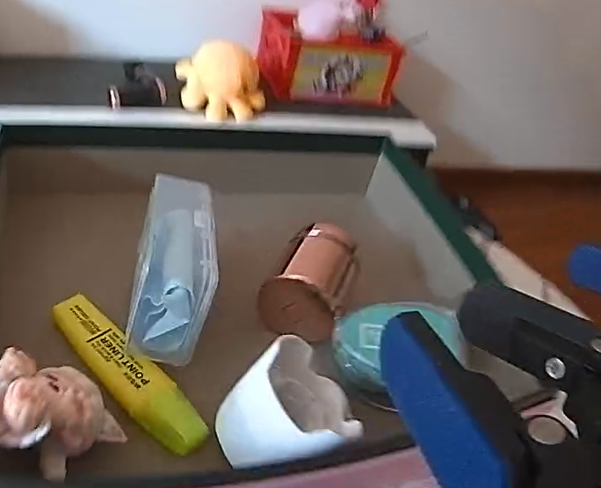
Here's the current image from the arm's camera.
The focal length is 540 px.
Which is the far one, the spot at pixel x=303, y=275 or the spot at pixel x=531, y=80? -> spot at pixel x=531, y=80
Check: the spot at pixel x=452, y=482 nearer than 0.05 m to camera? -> no
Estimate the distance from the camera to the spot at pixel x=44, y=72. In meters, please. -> 1.092
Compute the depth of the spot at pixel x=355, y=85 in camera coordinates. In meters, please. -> 1.301
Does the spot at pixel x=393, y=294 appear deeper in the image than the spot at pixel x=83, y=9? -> no
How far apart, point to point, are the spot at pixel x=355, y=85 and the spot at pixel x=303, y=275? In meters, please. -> 1.103
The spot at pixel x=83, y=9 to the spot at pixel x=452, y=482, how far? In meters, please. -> 1.315
